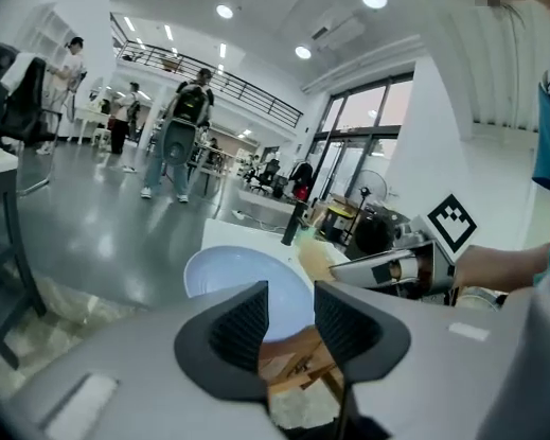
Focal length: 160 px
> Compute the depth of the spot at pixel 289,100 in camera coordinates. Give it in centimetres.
506 centimetres.
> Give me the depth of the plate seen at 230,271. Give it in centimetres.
34 centimetres.
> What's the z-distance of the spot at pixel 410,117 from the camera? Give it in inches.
76 inches.
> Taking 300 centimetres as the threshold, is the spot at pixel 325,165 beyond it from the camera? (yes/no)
Yes.
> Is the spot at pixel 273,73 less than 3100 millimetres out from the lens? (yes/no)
No.
